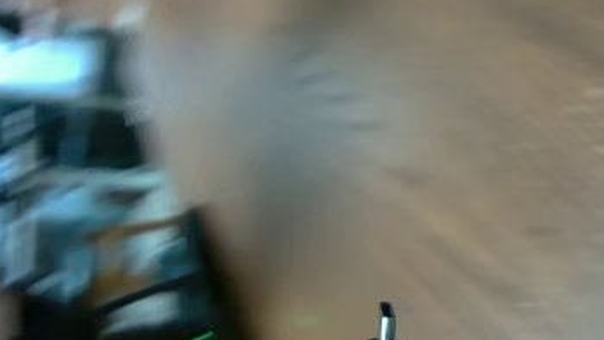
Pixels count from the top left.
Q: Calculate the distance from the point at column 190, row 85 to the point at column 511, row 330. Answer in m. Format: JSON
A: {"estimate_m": 0.407}
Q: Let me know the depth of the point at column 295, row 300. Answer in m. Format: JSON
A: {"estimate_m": 0.345}
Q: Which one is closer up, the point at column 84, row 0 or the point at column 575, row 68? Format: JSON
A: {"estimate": "point at column 575, row 68"}
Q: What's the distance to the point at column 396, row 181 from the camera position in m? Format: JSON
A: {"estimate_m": 0.263}
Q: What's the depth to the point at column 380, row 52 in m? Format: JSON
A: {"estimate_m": 0.279}
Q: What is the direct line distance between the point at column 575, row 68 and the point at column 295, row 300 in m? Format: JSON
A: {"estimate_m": 0.223}
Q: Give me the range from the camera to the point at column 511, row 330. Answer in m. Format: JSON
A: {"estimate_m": 0.198}
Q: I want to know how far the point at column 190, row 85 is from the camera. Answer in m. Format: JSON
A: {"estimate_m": 0.538}
